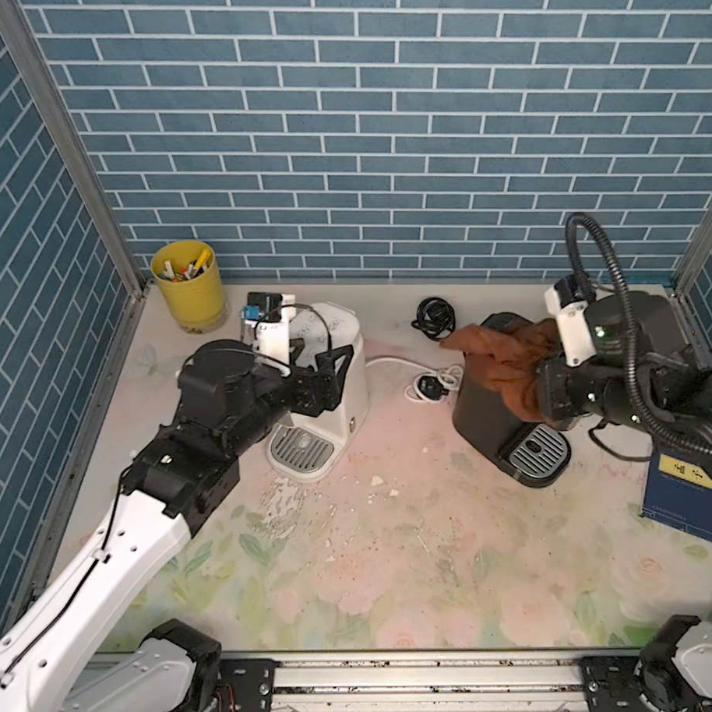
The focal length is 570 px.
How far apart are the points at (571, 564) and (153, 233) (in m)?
0.98
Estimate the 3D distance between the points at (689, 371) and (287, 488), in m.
0.66
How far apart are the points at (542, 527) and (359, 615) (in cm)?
31.0
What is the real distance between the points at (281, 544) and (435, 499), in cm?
25.0
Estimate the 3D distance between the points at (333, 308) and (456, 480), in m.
0.35
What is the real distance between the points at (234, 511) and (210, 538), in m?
0.05
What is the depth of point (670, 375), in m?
0.47
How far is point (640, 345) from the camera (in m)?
0.46
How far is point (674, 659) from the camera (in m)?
0.64
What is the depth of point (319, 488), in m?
0.93
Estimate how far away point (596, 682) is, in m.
0.76
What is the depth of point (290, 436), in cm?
97.0
